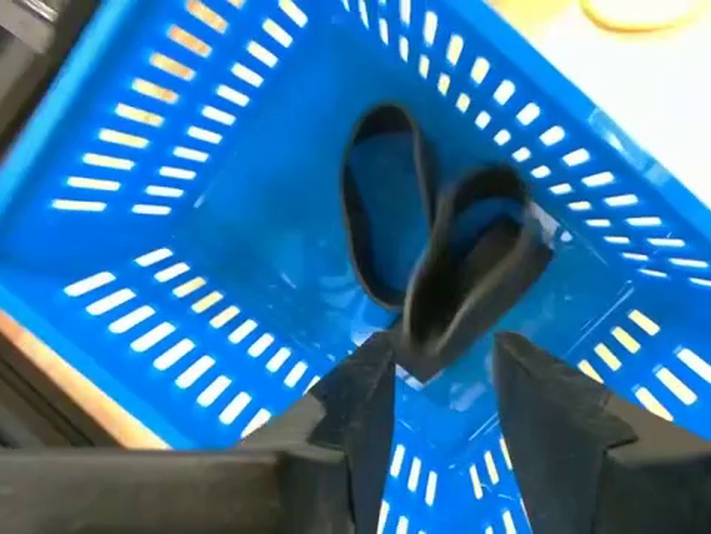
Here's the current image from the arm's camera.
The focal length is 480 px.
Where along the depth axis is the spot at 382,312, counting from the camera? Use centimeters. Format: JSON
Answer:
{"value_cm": 15.5}
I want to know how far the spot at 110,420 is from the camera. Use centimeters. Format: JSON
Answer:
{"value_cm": 18.4}
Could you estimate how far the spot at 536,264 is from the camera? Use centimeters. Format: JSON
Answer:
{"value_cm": 13.2}
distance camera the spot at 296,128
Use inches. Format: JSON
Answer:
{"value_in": 5.9}
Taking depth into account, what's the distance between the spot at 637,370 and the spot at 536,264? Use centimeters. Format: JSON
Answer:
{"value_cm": 3.8}
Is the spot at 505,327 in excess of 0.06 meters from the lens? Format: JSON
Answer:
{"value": true}
